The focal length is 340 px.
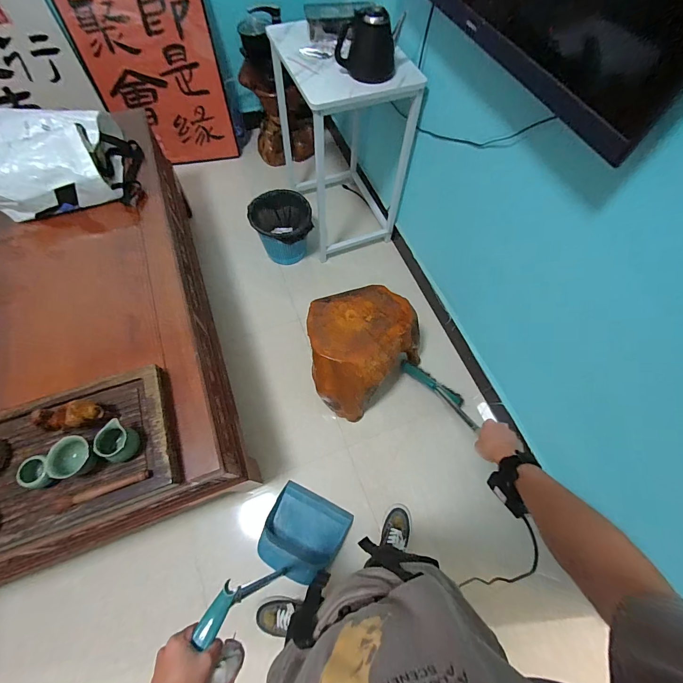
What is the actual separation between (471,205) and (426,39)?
1.646 ft

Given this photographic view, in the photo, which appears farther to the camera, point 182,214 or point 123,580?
point 182,214

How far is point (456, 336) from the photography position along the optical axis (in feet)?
4.847

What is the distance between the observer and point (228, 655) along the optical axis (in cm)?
47.9

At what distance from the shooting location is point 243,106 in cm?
182.7

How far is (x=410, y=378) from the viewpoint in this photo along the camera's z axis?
1386 mm

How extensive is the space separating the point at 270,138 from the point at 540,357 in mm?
1718

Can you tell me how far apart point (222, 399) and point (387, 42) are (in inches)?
46.00

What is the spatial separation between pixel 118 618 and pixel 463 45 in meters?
2.021

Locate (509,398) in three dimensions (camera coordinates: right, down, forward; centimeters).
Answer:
(63.3, 21.3, 126.3)

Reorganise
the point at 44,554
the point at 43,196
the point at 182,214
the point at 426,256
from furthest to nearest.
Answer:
the point at 426,256 > the point at 182,214 > the point at 43,196 > the point at 44,554

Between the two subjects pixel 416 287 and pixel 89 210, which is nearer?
pixel 89 210

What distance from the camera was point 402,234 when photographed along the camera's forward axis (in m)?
1.601

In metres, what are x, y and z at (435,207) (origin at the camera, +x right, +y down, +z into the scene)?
(0.374, -0.529, 1.330)

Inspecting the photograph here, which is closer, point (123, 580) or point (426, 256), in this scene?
point (123, 580)

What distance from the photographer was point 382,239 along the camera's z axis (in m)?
1.690

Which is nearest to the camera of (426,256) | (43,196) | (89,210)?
(43,196)

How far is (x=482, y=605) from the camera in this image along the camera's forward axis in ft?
3.713

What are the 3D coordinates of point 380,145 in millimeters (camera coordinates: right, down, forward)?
(176, -886, 1517)

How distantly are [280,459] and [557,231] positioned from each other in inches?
44.67

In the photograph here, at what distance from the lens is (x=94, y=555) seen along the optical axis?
113.1 centimetres

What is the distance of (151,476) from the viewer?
0.720m

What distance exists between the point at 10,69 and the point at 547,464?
2564 mm
